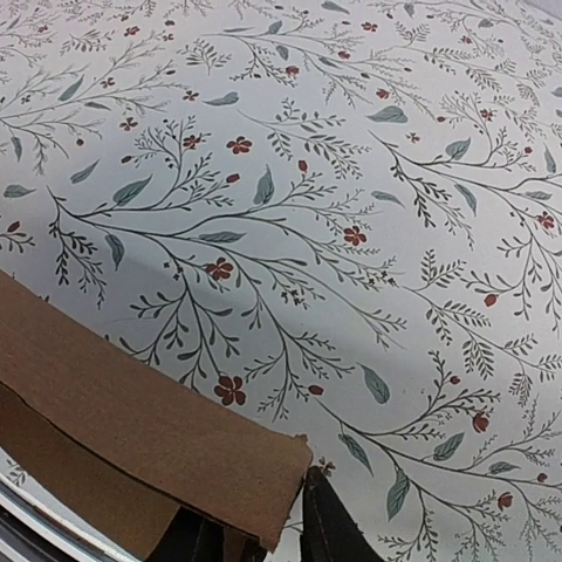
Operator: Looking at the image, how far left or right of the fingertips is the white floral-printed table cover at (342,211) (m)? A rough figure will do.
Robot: Right 0.06 metres
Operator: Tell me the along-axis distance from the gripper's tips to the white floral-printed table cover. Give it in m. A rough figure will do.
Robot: 0.19 metres
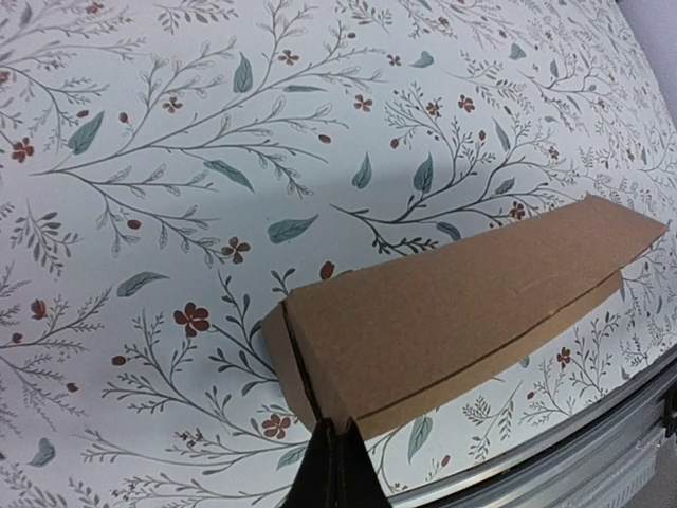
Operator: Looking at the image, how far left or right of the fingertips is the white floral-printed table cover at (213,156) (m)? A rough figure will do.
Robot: Left 0.07 metres
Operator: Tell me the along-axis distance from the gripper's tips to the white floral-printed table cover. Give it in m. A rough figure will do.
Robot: 0.15 metres
